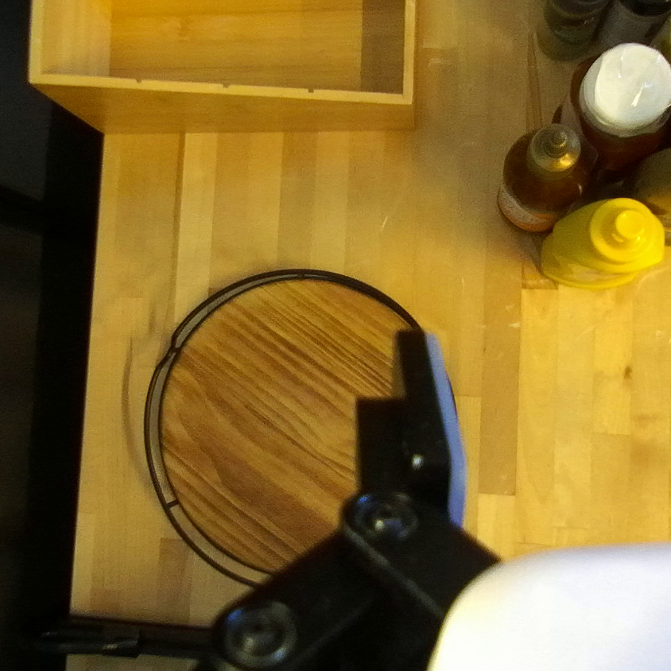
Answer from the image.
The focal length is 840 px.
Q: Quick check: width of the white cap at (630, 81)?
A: about 5.8 cm
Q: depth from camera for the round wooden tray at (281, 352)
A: about 65.4 cm
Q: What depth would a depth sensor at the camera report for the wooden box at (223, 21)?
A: about 70.1 cm
